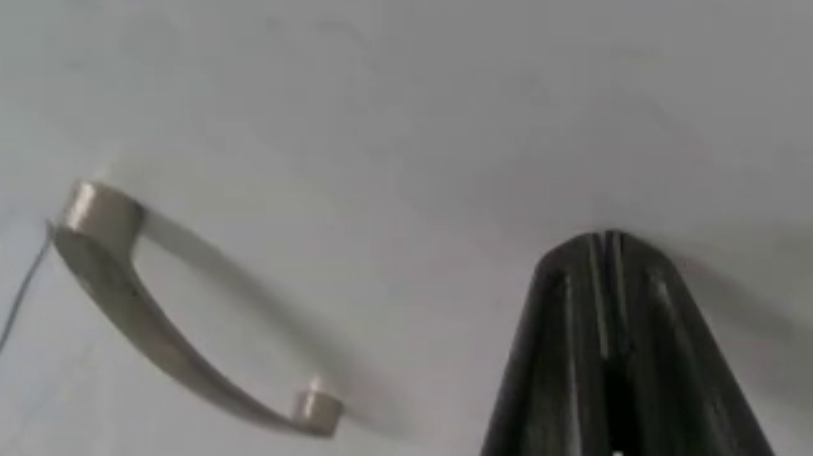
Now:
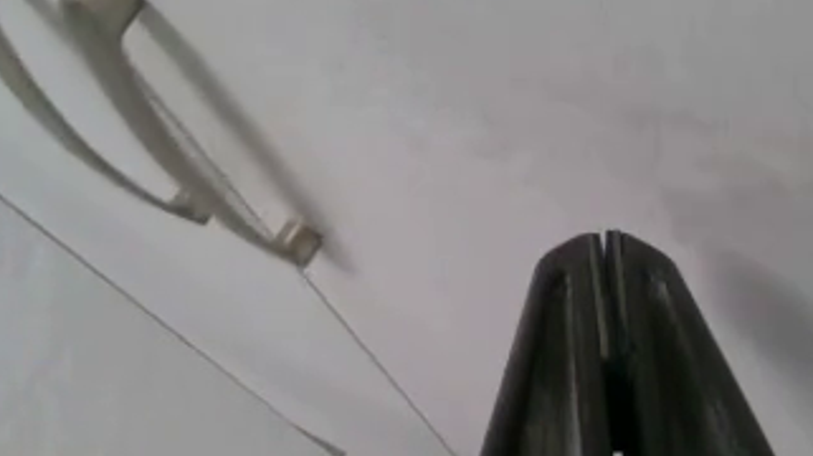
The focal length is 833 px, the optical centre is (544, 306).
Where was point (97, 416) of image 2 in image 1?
[151, 385]
